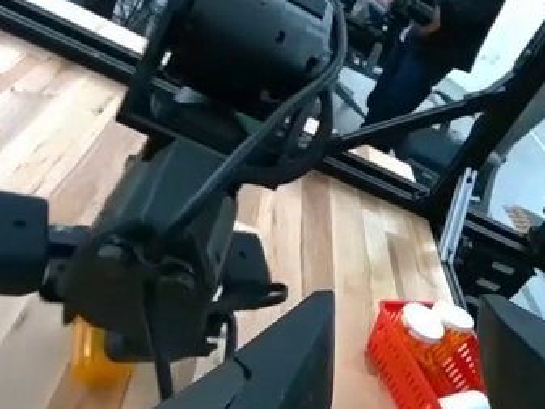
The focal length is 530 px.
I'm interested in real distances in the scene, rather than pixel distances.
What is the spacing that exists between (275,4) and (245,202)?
1.380ft

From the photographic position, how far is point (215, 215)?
23.8cm

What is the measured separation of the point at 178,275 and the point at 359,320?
373mm

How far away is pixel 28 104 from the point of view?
2.057 feet

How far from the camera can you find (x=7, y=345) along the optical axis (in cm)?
38.8

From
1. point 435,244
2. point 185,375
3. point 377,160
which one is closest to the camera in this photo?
point 185,375

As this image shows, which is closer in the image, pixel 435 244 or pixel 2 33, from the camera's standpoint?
pixel 2 33

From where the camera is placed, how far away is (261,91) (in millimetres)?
251

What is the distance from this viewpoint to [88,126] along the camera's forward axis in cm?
64.1

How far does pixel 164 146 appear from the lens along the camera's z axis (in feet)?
0.819

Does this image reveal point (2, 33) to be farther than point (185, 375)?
Yes

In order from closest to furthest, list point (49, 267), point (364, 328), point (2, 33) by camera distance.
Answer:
point (49, 267), point (364, 328), point (2, 33)

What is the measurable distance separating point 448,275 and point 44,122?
0.539 metres

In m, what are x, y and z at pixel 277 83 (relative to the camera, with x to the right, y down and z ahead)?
(0.003, -0.055, 0.247)

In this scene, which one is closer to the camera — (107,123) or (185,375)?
(185,375)

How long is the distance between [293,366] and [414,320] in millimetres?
437

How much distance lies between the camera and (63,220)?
19.84 inches

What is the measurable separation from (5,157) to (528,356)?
55.0cm

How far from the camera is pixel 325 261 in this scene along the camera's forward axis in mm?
624

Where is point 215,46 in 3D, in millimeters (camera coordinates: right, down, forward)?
(-23, -69, 239)

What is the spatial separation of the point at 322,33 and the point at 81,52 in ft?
1.891

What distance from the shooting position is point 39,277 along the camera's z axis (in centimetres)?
31.3

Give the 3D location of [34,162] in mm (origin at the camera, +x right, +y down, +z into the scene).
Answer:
(-224, -39, 553)
